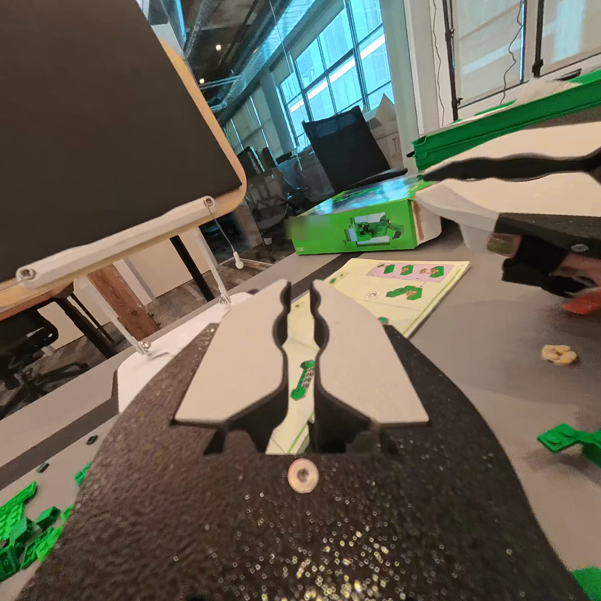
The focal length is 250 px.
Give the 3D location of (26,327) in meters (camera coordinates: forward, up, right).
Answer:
(1.175, -0.128, -1.279)

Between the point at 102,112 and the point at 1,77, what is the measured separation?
8.0 cm

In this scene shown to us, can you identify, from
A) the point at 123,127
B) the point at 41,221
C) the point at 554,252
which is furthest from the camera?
the point at 123,127

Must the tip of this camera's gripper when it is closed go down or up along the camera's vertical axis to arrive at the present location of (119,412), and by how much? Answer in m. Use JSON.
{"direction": "down", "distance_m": 0.135}

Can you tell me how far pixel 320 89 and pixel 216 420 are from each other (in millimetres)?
6253

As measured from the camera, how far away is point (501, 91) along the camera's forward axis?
3005 mm

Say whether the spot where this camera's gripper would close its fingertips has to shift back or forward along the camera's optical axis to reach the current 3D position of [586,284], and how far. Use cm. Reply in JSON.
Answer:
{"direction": "forward", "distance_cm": 2.5}

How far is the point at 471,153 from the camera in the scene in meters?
0.162

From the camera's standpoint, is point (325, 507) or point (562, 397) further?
point (562, 397)

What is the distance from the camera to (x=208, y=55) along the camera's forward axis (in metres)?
3.994

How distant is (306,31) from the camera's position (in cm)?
433.7

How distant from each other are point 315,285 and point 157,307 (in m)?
3.385

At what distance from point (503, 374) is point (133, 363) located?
1.432ft

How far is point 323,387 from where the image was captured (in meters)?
0.072

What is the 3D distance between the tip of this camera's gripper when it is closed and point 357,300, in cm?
18.4

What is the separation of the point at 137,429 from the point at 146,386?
0.043 ft

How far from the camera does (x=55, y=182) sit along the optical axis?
0.259m

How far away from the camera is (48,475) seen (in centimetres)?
24.0

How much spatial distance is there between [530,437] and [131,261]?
12.609 ft

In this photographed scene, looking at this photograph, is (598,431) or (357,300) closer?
(598,431)

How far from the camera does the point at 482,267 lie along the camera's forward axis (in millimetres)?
285

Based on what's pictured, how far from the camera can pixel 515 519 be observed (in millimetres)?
47

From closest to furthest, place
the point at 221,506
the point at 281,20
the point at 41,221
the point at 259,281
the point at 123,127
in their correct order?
the point at 221,506
the point at 41,221
the point at 123,127
the point at 259,281
the point at 281,20

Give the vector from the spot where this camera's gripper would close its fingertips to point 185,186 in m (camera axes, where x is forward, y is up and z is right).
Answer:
(0.170, 0.134, -0.144)

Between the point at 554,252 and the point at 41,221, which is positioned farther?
the point at 41,221

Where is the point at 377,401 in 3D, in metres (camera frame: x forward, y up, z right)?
(0.068, -0.027, 0.021)

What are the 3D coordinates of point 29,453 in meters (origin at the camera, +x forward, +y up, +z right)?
(0.279, -0.169, -0.300)
